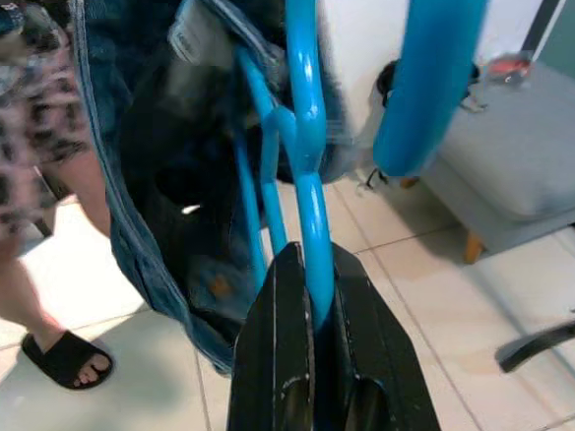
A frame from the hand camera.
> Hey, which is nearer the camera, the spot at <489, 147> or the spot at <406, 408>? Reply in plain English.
Of the two, the spot at <489, 147> and the spot at <406, 408>, the one nearest the camera is the spot at <406, 408>.
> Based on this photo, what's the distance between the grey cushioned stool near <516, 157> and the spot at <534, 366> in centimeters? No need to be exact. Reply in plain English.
Going straight from the grey cushioned stool near <516, 157> to the spot at <534, 366> covers 48 centimeters.
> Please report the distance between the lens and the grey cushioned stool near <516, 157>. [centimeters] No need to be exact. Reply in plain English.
The grey cushioned stool near <516, 157> lies at roughly 89 centimeters from the camera.
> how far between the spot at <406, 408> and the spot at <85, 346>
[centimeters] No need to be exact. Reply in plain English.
The segment joining the spot at <406, 408> and the spot at <85, 346> has a length of 103 centimeters.
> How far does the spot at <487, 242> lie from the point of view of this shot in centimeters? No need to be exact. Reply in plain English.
The spot at <487, 242> has a depth from the camera of 96 centimeters.
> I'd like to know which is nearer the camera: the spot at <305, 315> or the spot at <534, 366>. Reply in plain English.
Of the two, the spot at <305, 315> and the spot at <534, 366>, the one nearest the camera is the spot at <305, 315>.
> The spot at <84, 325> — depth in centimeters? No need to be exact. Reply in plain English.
The spot at <84, 325> appears at a camera distance of 99 centimeters.
